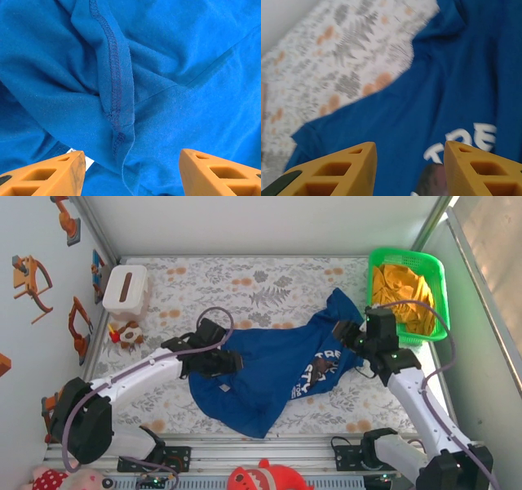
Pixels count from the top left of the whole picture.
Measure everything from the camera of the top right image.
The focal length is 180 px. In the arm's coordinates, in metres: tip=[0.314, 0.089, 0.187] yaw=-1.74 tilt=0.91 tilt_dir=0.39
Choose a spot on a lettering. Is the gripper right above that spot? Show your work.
Lettering: at (481, 137)
Going straight down, the gripper lands at: (477, 142)
Gap right in the picture ≈ 0.005 m
Gap up in the picture ≈ 0.005 m
Picture right, in the arm's axes = (cos(yaw), sin(yaw)) = (cos(-1.74), sin(-1.74)) = (-0.168, -0.986)
Picture up, in the arm's axes = (-sin(yaw), cos(yaw)) = (0.986, -0.168)
Move = gap right × picture right + gap up × picture up = 0.005 × (-0.168, -0.986) + 0.005 × (0.986, -0.168) = (0.004, -0.006) m
New position = tip + move = (0.314, 0.089) + (0.004, -0.006) = (0.318, 0.083) m
Length of the move = √(0.004² + (-0.006)²) = 0.007 m
Lined up (within 0.02 m)? 0.007 < 0.02, so yes
